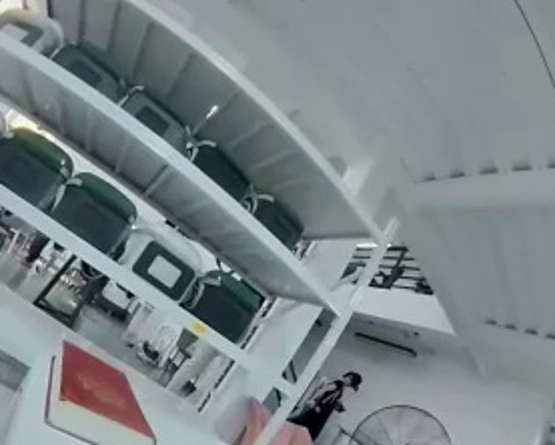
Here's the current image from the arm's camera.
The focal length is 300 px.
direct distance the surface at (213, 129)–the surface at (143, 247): 80cm
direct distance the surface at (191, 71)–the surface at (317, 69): 121cm
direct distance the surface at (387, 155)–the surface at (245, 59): 128cm
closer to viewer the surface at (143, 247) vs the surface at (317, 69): The surface at (143, 247)
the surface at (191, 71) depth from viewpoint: 131cm
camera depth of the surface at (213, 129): 161cm
